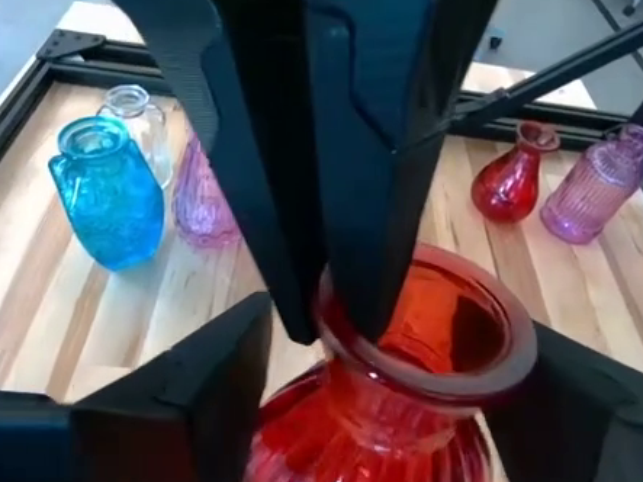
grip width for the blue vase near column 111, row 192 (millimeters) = 66
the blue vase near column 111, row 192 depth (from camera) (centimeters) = 33.9
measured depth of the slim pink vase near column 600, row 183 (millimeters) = 461
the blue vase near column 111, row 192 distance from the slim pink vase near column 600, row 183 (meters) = 0.442
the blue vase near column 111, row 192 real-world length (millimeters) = 123
